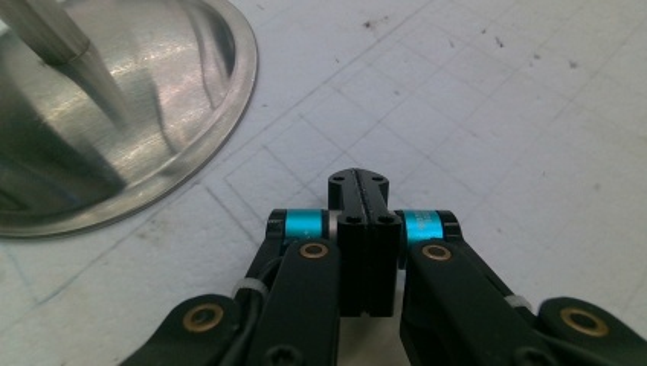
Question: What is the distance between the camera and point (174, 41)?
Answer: 15.4 centimeters

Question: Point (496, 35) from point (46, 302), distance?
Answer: 20.2 centimeters

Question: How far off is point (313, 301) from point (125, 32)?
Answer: 16.7 centimeters

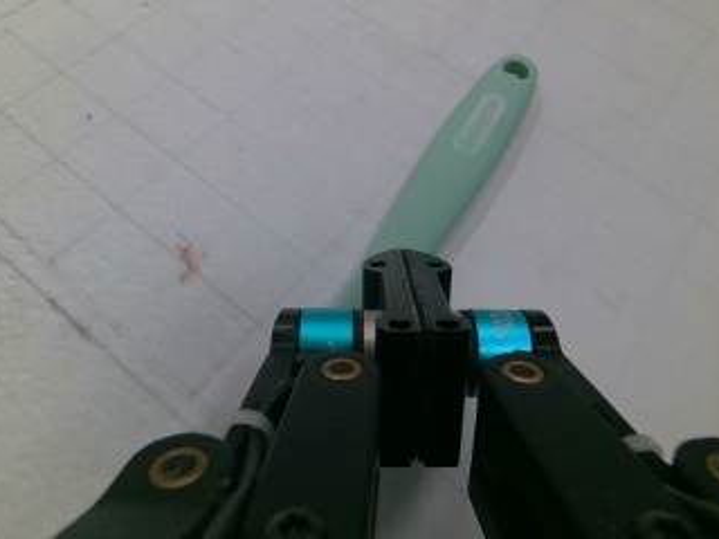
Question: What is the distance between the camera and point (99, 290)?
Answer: 11.0 centimeters

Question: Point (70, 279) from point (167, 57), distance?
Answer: 7.4 centimeters

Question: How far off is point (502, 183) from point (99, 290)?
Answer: 10.5 centimeters

